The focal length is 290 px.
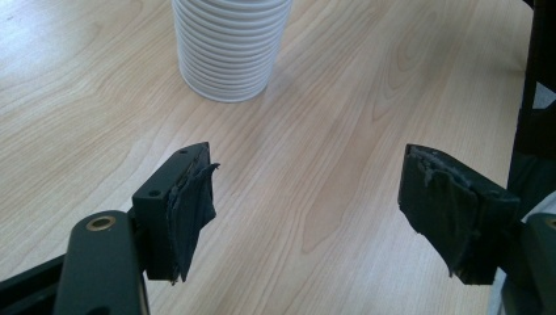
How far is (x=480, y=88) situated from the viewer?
0.293 metres

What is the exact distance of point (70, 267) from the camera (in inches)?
2.16

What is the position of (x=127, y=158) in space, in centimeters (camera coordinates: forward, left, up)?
(18.0, 9.6, 0.0)

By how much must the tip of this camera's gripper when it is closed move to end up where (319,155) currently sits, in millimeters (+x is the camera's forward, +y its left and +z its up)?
(102, -21, 4)

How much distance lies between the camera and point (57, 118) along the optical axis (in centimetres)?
18.1

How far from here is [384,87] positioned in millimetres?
262

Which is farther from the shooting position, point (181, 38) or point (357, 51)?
point (357, 51)

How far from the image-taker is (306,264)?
0.177 meters

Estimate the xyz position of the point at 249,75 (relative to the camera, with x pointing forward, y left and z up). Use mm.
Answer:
(196, 20, 57)

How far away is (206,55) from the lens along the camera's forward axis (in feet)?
0.585

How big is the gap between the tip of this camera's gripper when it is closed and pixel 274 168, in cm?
9.0

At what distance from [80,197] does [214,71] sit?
0.364ft

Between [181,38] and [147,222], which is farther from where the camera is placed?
[181,38]

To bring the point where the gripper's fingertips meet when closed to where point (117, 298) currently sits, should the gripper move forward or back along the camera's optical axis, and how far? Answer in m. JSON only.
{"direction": "back", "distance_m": 0.063}

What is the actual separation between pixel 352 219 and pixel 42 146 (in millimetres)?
202

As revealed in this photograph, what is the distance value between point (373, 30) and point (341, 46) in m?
0.050

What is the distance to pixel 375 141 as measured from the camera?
23.2cm

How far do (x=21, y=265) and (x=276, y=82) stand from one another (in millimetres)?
197

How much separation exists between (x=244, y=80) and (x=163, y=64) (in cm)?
7.0

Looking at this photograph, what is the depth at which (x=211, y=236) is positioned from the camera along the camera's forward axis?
0.562 feet

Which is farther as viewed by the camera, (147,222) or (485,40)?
(485,40)

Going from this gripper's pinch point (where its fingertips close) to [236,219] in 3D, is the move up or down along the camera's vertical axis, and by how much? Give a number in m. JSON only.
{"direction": "down", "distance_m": 0.037}

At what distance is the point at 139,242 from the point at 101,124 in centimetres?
15.0

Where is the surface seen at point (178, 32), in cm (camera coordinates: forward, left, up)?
(18.0, 6.3, 8.0)

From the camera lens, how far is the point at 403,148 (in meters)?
0.235

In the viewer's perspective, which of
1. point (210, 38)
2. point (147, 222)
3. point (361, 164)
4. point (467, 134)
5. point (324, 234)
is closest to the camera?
point (147, 222)

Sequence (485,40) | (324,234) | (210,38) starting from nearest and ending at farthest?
(210,38) → (324,234) → (485,40)
